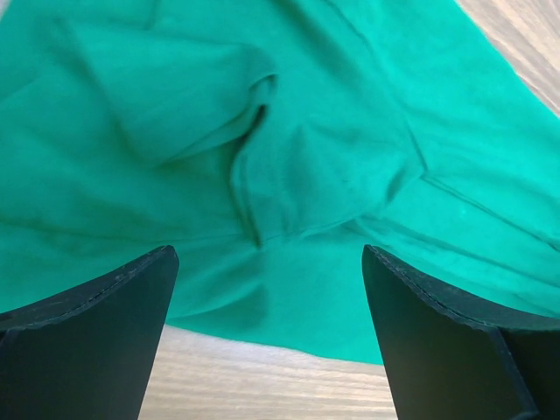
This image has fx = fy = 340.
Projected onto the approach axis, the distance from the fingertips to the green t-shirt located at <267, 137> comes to 71 millimeters.
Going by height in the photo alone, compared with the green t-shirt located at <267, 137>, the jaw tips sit lower.
